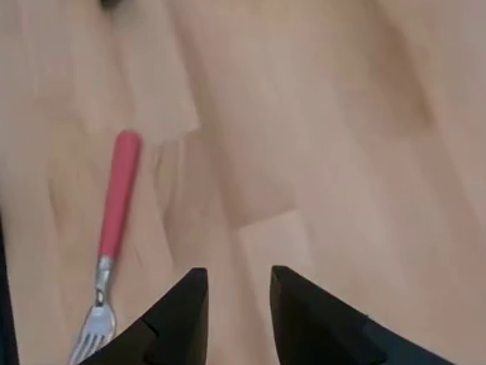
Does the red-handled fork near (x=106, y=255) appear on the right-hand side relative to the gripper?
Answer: no
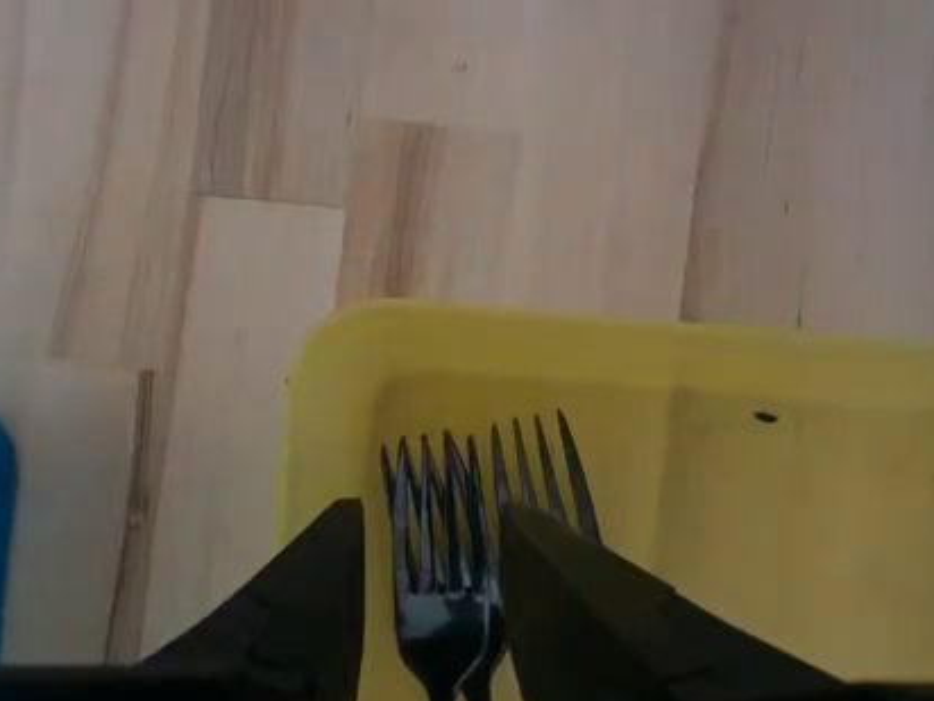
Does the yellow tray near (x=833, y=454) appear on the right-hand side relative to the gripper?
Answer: yes
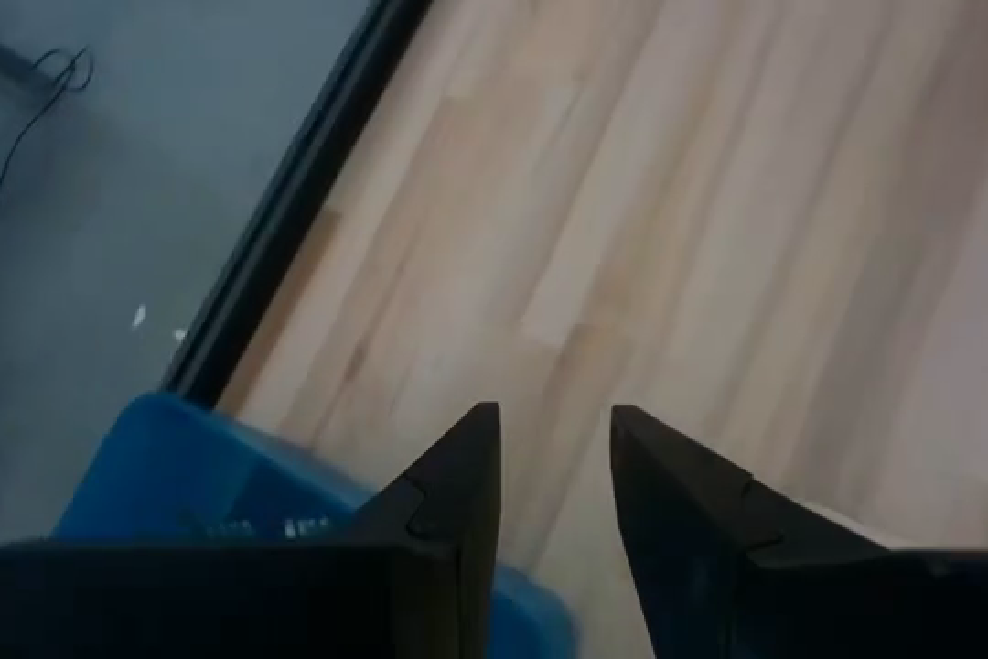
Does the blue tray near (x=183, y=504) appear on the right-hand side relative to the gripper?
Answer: no
